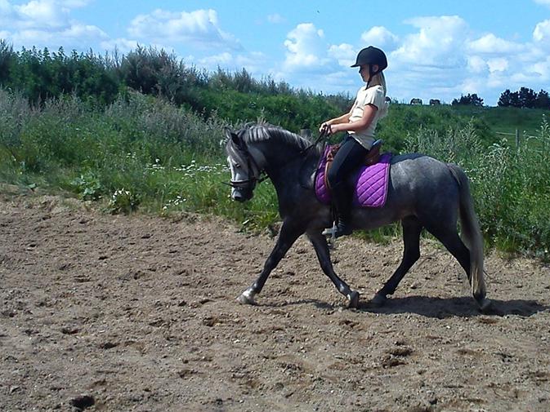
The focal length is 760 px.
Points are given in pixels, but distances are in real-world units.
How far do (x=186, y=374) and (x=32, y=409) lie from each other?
108 centimetres

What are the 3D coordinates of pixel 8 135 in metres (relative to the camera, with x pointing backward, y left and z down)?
(-15.46, 5.25, -1.42)

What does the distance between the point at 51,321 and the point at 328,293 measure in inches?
108

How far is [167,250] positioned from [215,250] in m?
0.63

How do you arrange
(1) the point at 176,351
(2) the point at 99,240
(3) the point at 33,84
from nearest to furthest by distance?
(1) the point at 176,351
(2) the point at 99,240
(3) the point at 33,84

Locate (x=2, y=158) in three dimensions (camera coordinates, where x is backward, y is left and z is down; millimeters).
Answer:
(-14575, 5053, -895)

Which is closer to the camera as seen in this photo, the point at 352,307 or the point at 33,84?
the point at 352,307

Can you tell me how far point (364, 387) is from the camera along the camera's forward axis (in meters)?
5.23

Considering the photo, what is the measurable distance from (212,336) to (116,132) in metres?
10.1

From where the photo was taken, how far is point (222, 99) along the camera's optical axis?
24.3 meters

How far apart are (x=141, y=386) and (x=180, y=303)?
87.8 inches

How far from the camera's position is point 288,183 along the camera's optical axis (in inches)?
293

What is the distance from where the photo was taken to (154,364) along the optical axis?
577cm

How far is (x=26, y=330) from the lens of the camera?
6593mm

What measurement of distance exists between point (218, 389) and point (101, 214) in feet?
23.9

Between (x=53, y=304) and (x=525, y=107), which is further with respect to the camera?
(x=525, y=107)

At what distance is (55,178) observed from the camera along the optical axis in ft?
44.6

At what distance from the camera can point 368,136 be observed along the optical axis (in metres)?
7.05

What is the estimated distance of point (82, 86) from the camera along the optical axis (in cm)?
2328

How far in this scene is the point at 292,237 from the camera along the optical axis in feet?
24.8

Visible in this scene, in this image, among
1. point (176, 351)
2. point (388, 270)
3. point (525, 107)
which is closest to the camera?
point (176, 351)

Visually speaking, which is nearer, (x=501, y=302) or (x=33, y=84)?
(x=501, y=302)

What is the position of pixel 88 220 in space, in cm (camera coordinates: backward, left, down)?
(-1173, 278, 21)
